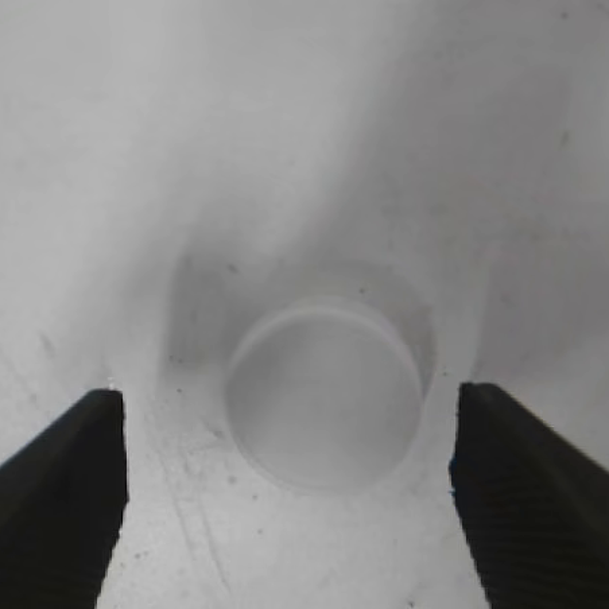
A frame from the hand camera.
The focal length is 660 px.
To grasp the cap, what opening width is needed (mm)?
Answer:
41 millimetres
